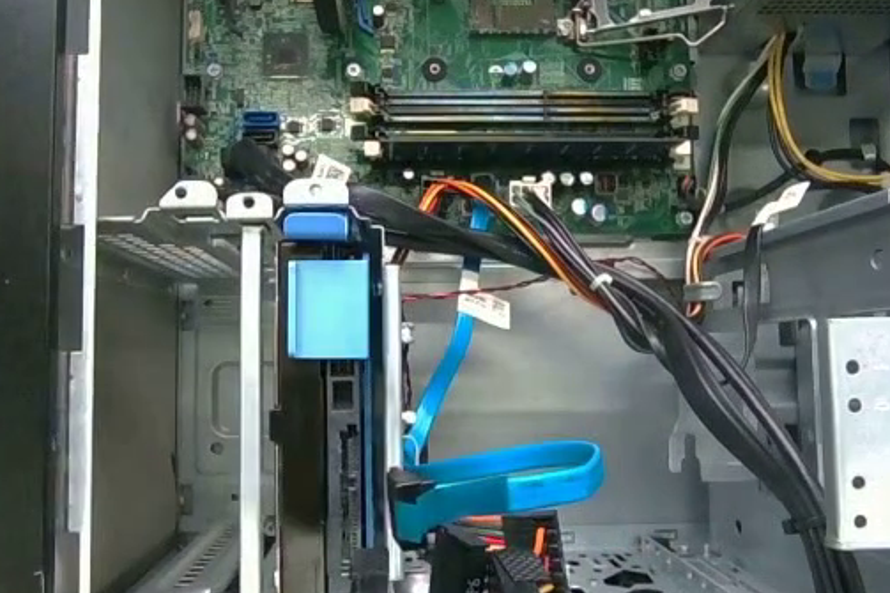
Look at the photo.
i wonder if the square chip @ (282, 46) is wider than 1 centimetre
yep

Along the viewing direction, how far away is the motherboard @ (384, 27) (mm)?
Around 338 millimetres.

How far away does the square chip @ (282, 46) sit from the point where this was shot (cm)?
33.5 centimetres.

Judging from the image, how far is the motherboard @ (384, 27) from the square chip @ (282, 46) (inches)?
Best guess: 2.0 inches.

